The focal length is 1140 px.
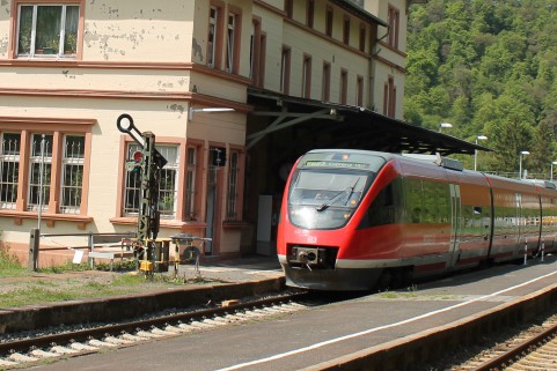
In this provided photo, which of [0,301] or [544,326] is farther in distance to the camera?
[544,326]

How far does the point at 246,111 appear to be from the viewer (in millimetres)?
28751

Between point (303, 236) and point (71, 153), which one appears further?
point (71, 153)

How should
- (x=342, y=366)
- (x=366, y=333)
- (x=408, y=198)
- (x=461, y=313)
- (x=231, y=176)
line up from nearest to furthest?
(x=342, y=366), (x=366, y=333), (x=461, y=313), (x=408, y=198), (x=231, y=176)

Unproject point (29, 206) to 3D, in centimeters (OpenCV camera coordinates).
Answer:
(-598, 51, 2704)

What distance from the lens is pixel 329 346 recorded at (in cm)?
1424

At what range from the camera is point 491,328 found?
59.0 ft

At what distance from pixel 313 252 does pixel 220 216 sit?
707cm

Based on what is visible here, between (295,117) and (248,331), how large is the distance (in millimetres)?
12846

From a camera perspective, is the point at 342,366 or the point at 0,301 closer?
the point at 342,366

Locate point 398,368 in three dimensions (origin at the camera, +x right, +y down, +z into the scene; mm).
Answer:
(1348, 2057, 13164)

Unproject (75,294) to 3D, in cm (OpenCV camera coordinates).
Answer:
(-320, 172, 1791)

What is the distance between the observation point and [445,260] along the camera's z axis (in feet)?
88.9

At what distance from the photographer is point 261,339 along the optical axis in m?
15.0

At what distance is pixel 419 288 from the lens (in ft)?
80.4

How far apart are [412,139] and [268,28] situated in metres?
8.73

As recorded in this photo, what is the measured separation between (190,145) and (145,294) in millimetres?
8089

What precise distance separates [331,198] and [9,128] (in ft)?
31.2

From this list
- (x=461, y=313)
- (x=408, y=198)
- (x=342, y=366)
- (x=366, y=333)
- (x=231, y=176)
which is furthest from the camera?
(x=231, y=176)

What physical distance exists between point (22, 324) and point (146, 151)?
737 centimetres

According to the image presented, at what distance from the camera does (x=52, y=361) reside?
42.0ft

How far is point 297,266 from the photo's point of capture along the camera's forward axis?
70.7ft

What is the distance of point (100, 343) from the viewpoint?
14.4 meters
